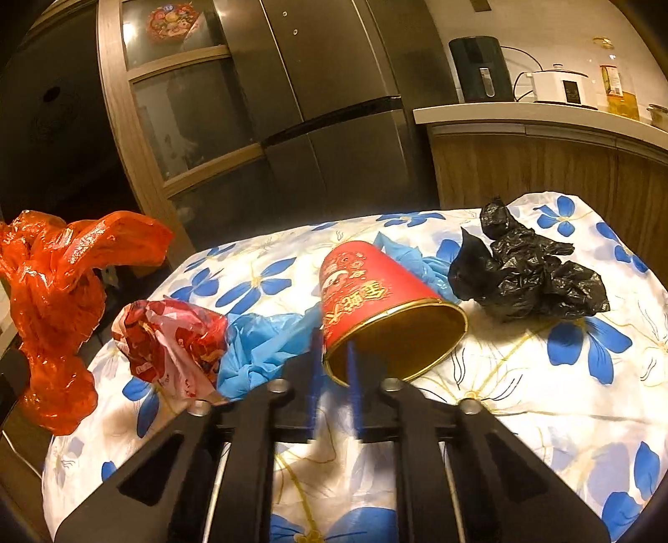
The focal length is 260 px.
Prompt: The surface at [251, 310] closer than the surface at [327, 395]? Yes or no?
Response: no

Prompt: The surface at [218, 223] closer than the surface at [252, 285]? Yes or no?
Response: no

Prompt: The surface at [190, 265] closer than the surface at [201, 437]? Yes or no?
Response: no

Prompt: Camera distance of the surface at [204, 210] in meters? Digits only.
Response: 1.031

